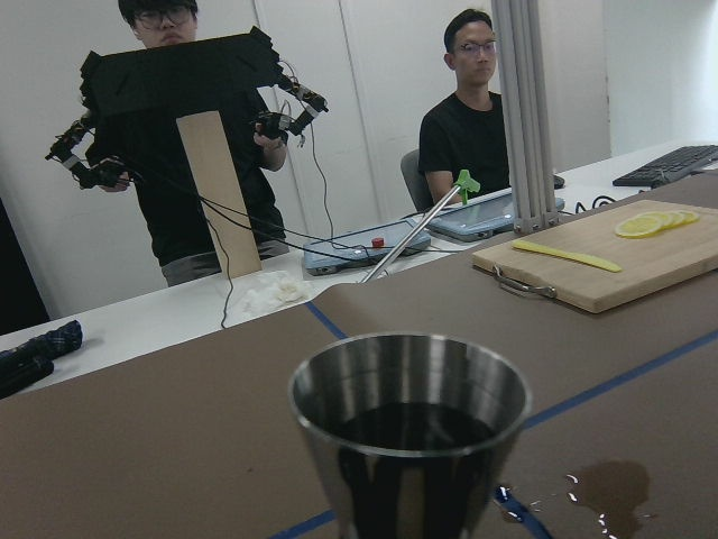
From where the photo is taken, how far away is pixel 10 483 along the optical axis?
45.8 centimetres

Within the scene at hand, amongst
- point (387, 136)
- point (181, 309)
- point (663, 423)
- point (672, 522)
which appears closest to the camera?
point (672, 522)

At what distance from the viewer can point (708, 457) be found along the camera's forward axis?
333mm

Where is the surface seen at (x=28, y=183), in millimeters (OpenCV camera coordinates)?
(-1367, -366, 2146)

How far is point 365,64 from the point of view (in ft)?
8.659

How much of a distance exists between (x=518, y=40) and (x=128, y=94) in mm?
822

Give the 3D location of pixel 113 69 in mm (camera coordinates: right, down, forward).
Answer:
(-521, -431, 1103)

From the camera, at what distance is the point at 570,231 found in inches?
29.64

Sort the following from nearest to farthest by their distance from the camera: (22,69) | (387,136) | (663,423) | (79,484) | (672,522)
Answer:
(672,522) < (663,423) < (79,484) < (22,69) < (387,136)

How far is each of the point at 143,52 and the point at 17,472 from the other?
3.047ft

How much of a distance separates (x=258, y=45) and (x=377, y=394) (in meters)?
1.223

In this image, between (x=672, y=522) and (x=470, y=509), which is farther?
(x=672, y=522)

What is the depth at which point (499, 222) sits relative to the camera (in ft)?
3.947

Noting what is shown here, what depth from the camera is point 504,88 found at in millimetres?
770

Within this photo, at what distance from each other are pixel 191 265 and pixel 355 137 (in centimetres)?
145.9

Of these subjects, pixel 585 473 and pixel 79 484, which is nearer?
pixel 585 473

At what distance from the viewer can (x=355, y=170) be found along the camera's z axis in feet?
9.000

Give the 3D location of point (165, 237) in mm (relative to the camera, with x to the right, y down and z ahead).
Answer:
(-578, -104, 1553)

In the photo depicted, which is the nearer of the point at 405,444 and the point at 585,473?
the point at 405,444

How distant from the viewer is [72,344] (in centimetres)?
101.9

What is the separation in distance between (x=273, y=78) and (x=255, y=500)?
3.472ft

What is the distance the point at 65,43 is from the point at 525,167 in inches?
82.71

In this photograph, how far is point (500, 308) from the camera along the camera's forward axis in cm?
60.1
